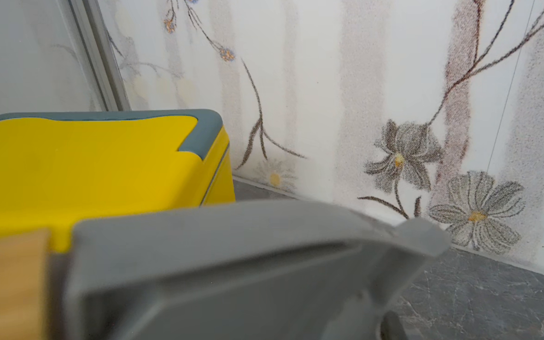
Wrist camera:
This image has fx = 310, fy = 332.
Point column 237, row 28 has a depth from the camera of 410 millimeters.
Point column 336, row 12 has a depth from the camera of 330 millimeters.
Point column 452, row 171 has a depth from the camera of 324 millimeters.
